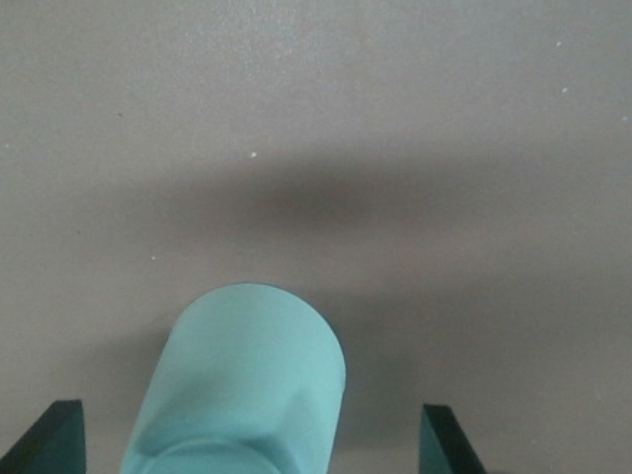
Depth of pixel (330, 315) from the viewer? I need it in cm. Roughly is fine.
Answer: 23 cm
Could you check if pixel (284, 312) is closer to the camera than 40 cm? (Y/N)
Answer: Y
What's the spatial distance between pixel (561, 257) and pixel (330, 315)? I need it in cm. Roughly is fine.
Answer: 9 cm
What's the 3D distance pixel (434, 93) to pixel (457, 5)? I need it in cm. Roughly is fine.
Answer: 3 cm
